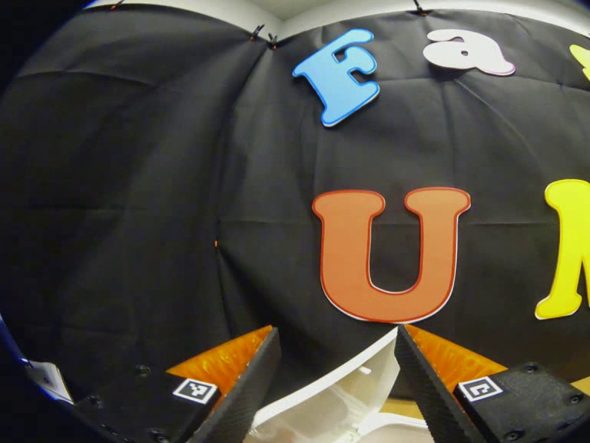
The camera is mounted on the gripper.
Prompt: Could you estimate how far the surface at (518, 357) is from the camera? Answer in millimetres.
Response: 248 millimetres

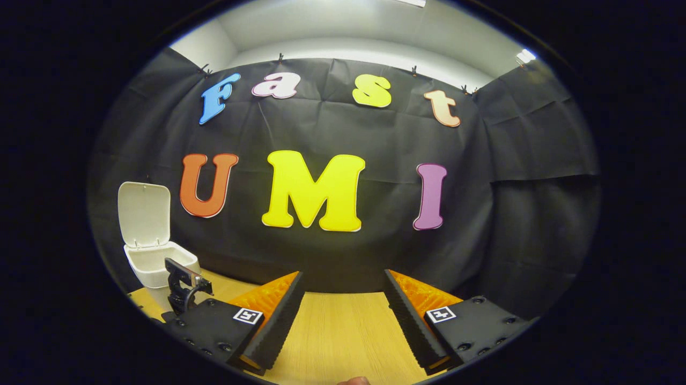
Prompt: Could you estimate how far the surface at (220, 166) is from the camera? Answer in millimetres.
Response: 609 millimetres

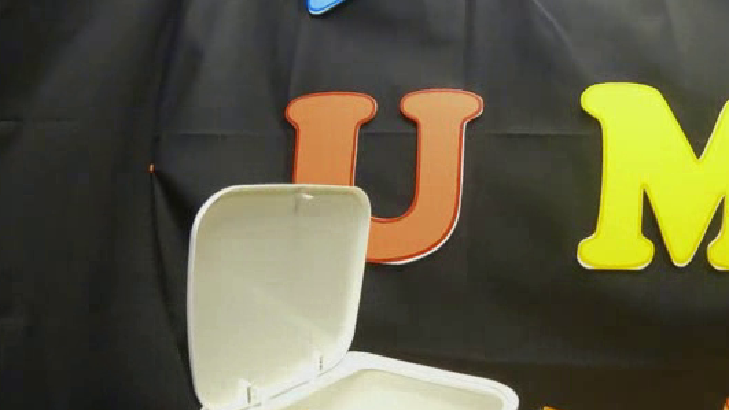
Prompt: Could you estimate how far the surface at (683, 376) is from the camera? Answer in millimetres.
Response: 505 millimetres

